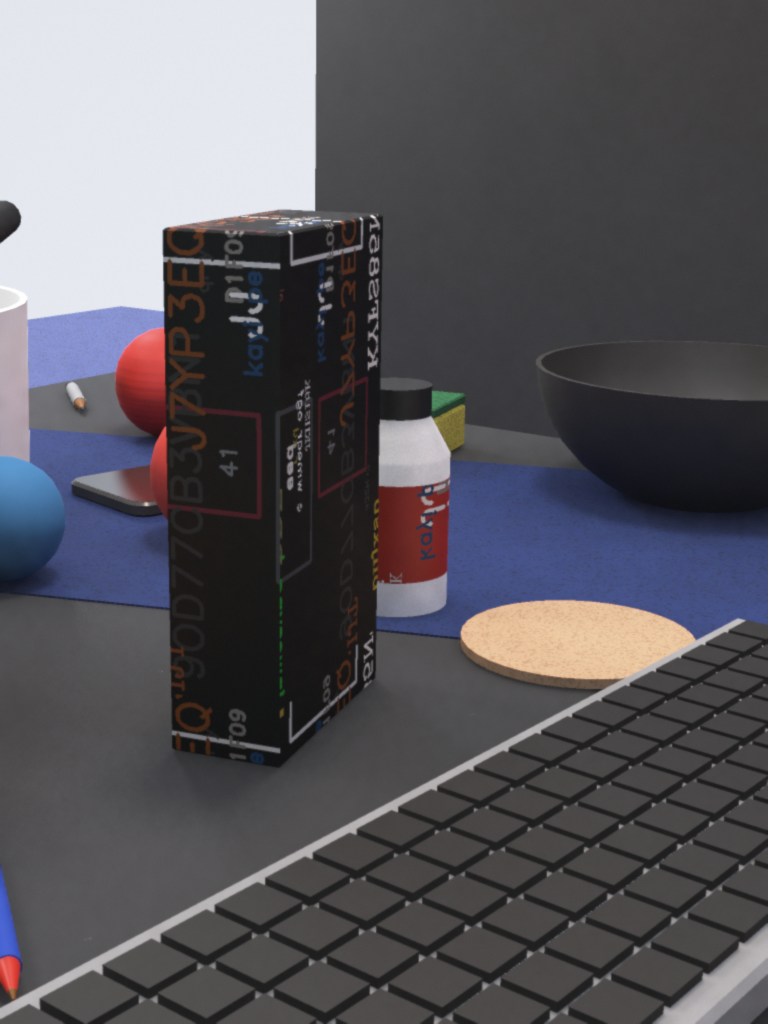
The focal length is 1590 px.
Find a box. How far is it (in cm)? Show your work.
Pixel: (271, 475)
Edges: (272, 211), (272, 766)
Size in pixels = 766 − 211 = 555 px
True size ≈ 19.0 cm
Depth = focal length × true size ÷ size in pixels = 1590 × 19.0 ÷ 555 = 54.4 cm
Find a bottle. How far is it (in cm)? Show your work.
Pixel: (411, 502)
Edges: (412, 615), (415, 379)
Size in pixels = √((415 − 412)² + (615 − 379)²) = 236 px
True size ≈ 10.2 cm
Depth = focal length × true size ÷ size in pixels = 1590 × 10.2 ÷ 236 = 68.7 cm
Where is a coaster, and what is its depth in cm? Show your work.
Pixel: (570, 642)
Edges: (461, 636), (674, 651)
Size in pixels = √((674 − 461)² + (651 − 636)²) = 214 px
True size ≈ 8.5 cm
Depth = focal length × true size ÷ size in pixels = 1590 × 8.5 ÷ 214 = 63.2 cm
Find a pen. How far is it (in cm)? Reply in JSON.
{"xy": [75, 395], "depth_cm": 111.6}
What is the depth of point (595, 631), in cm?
66.0
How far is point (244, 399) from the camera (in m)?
0.506
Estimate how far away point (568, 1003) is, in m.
0.373
